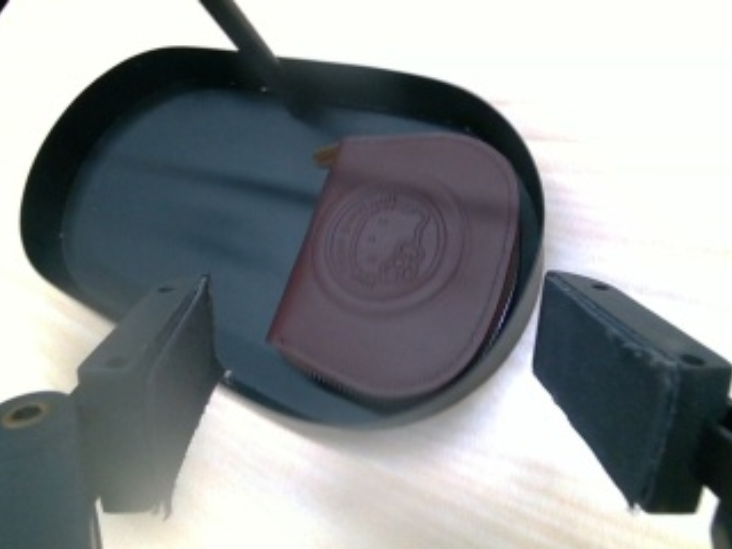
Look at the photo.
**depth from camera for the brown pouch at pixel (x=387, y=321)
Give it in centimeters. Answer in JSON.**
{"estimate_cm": 18.0}

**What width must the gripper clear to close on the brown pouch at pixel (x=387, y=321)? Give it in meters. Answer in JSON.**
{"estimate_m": 0.084}

